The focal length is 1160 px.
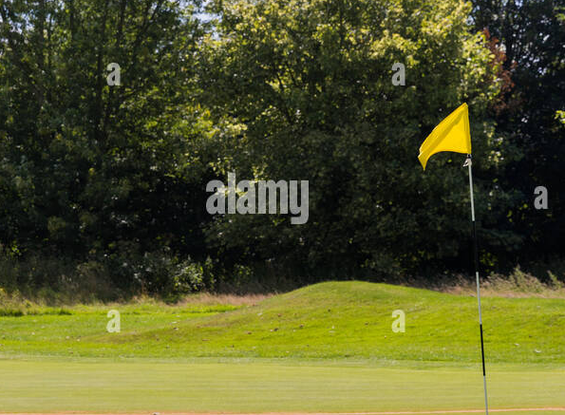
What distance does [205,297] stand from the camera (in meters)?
37.2

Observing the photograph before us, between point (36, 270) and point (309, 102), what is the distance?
35.3ft

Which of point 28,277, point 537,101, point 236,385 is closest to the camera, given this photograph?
point 236,385

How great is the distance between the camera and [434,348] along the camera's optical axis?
24.0m

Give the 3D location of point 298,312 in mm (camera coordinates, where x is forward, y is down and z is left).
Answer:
(28169, 2560, -391)

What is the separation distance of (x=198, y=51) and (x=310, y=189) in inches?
280

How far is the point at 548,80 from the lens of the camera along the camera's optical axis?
155 ft

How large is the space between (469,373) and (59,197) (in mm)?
26416

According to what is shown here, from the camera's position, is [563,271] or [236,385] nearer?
[236,385]

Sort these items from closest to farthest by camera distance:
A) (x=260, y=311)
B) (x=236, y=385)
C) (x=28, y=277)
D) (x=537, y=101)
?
(x=236, y=385) → (x=260, y=311) → (x=28, y=277) → (x=537, y=101)

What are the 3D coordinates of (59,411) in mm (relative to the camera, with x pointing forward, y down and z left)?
(11298, 2001, 2188)

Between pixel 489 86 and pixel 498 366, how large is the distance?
2241 centimetres

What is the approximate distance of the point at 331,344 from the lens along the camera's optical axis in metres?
25.2

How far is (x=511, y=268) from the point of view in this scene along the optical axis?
145 ft

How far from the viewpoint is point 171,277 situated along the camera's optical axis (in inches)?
1560

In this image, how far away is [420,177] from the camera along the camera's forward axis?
125ft

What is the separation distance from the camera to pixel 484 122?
40269mm

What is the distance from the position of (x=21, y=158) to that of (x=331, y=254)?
1202cm

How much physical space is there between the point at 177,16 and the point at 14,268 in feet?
40.5

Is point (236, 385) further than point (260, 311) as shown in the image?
No

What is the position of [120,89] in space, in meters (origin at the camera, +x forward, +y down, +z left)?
(44.00, -4.45, 6.15)

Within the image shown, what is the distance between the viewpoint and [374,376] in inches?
678

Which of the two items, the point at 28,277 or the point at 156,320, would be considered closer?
the point at 156,320
